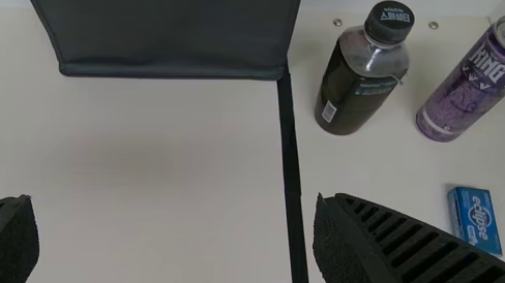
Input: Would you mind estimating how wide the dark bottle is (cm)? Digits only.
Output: 7.3
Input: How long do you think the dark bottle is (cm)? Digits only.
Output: 16.0
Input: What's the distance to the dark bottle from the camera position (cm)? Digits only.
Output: 39.6
